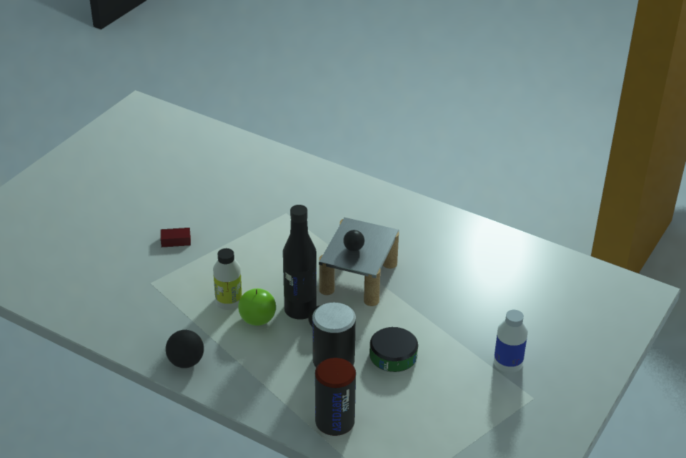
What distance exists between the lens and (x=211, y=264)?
89.69 inches

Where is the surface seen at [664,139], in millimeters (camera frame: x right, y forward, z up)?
(839, 3083, 232)

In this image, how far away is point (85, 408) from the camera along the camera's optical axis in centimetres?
300.3

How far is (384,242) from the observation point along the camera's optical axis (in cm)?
221.2

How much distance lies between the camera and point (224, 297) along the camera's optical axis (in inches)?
85.02

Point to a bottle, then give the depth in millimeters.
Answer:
[299,267], 2081 millimeters

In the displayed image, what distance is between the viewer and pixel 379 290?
217.7 centimetres

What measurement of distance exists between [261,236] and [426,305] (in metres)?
0.372

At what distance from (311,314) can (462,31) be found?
262.2 centimetres

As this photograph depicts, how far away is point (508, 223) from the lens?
3.611 metres

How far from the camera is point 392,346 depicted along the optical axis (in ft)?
6.755

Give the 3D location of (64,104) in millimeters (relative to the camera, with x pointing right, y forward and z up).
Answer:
(-967, 4101, 433)

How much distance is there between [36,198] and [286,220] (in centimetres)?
52.2

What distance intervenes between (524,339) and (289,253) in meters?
0.433

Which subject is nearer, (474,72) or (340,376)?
(340,376)

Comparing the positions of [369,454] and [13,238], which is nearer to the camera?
[369,454]

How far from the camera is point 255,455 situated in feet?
9.486

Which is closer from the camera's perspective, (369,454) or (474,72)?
(369,454)
